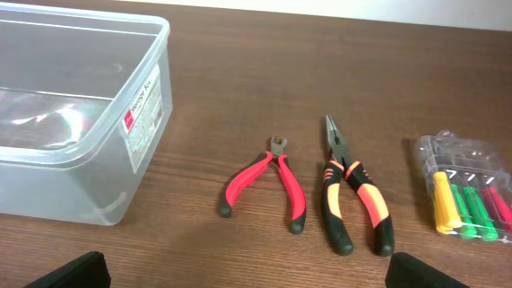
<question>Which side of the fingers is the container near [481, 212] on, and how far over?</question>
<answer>199 mm right</answer>
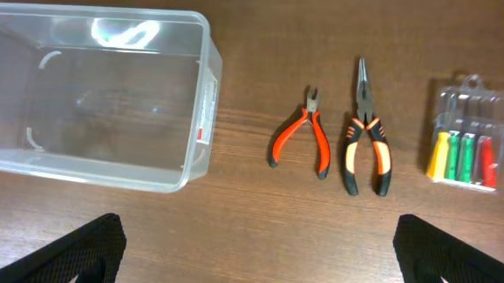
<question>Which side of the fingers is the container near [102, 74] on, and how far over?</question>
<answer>228 mm left</answer>
